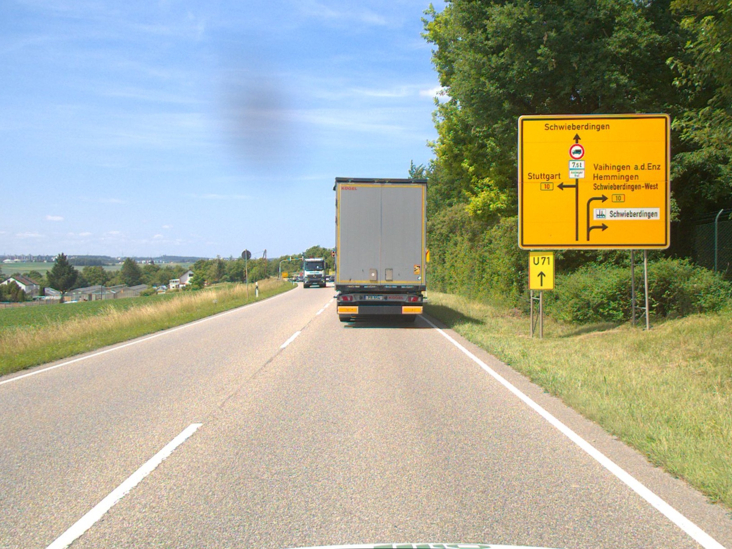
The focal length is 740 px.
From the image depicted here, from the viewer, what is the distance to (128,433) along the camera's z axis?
286 inches

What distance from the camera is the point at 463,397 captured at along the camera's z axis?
9283 millimetres

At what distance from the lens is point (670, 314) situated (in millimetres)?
18787

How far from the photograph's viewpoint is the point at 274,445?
6.70 m

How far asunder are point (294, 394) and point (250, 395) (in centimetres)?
56

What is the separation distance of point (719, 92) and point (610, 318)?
687cm

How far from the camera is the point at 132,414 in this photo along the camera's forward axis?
837 cm

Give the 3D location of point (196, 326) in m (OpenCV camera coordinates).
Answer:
(-5.30, 1.55, 23.37)

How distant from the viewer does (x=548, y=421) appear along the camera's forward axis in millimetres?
7804

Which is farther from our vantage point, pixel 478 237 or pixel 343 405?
pixel 478 237

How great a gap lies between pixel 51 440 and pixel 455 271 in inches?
1450

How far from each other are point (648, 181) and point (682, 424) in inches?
436

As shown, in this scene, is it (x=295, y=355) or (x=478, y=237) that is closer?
(x=295, y=355)

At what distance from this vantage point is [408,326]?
21080 millimetres

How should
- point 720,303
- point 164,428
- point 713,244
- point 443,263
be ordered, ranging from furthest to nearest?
point 443,263, point 713,244, point 720,303, point 164,428

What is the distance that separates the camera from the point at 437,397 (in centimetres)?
918

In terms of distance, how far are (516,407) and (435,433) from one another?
1.80 metres

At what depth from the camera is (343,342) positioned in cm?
1640

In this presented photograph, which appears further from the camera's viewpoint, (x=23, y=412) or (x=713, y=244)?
(x=713, y=244)

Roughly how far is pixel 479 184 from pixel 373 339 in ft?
71.1

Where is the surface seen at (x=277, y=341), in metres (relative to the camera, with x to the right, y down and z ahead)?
(-1.97, 1.44, 16.56)

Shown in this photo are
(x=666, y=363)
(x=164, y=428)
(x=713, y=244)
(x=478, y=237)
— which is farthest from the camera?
(x=478, y=237)

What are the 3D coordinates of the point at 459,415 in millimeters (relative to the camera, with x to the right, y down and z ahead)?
(1023, 1467, 8047)
